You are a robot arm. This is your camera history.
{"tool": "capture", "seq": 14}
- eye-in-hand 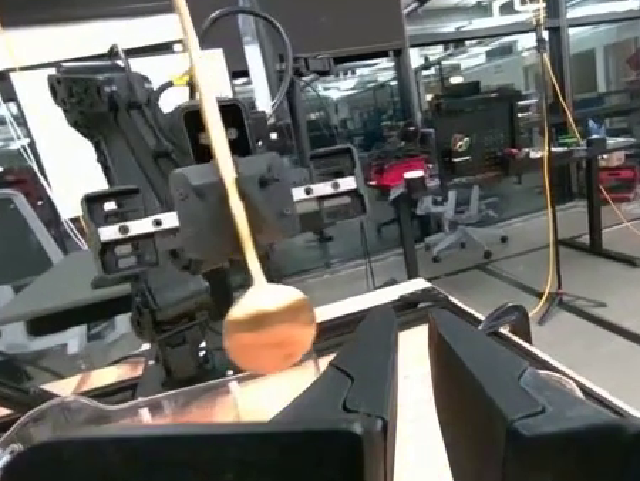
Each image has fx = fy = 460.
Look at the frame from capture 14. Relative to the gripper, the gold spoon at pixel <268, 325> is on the left.
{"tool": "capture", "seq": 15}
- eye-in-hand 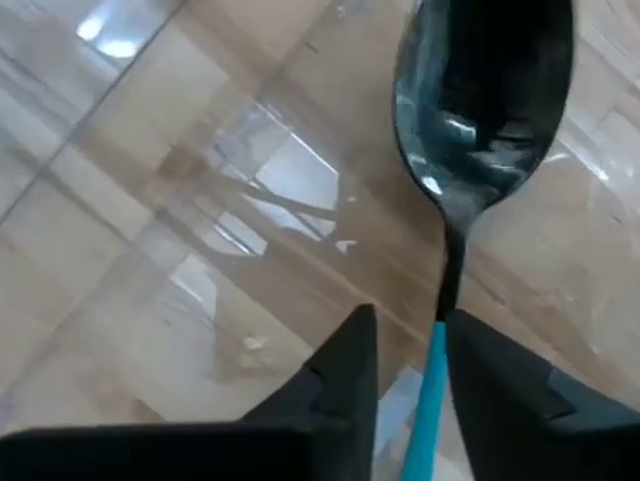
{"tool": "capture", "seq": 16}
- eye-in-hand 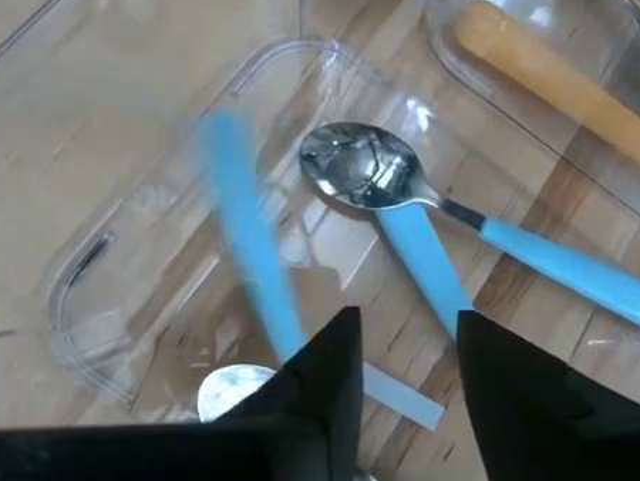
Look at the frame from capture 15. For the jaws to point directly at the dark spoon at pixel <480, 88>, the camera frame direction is up.
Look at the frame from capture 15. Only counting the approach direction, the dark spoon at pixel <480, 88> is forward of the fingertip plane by 0.6 inches.
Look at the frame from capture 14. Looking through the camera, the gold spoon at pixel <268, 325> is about 9.7 inches away.
